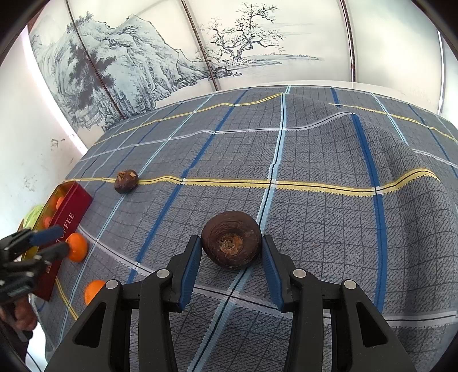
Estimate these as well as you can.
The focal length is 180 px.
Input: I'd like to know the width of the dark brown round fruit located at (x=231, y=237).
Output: Maybe 0.039 m.
